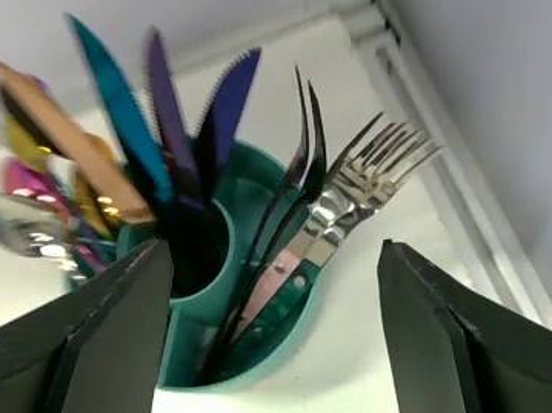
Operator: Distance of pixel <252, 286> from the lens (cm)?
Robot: 34.2 cm
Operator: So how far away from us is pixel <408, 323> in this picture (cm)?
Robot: 11.6 cm
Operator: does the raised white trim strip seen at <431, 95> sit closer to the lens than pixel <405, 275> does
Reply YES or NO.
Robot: NO
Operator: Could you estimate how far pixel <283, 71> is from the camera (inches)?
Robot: 19.1 in
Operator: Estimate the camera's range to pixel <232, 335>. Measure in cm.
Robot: 34.7 cm
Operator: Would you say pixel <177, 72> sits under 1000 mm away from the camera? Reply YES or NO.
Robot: YES
